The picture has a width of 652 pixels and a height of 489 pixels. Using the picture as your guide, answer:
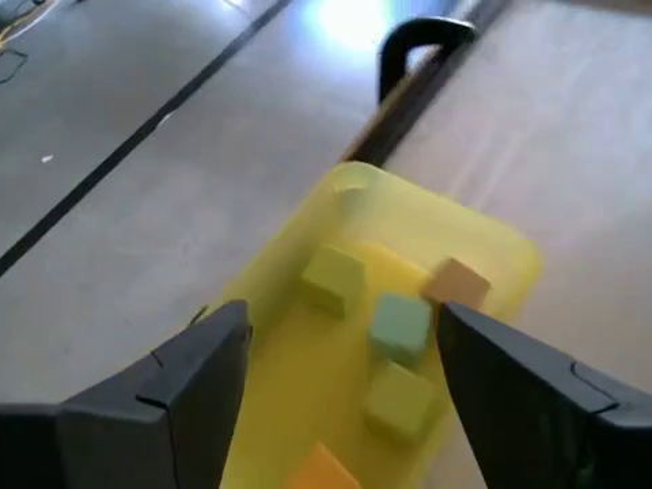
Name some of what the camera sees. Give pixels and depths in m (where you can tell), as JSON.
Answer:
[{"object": "tan block", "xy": [457, 284], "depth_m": 0.256}, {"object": "teal block", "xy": [400, 326], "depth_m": 0.245}, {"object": "orange block", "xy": [321, 472]}]

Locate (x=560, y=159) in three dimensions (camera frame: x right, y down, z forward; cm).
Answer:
(17.3, -6.3, 34.1)

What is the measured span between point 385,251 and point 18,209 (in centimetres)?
170.4

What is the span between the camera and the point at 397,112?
37.2 cm

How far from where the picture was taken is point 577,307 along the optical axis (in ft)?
0.907

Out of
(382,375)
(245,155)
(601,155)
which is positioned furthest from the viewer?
(245,155)

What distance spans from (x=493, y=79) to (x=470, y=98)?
0.031m

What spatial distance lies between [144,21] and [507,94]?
90.67 inches

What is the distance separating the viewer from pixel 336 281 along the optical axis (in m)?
0.265

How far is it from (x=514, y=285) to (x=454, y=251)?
1.71 inches

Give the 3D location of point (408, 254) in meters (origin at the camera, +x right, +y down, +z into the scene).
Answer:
(0.053, 0.007, 0.293)

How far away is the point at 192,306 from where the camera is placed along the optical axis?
1254mm

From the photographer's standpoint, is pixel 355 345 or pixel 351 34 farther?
pixel 351 34

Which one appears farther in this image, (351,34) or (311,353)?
(351,34)

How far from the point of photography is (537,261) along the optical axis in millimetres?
224

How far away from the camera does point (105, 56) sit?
202.7 cm

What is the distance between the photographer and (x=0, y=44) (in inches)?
87.13

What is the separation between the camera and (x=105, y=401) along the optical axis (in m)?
0.059
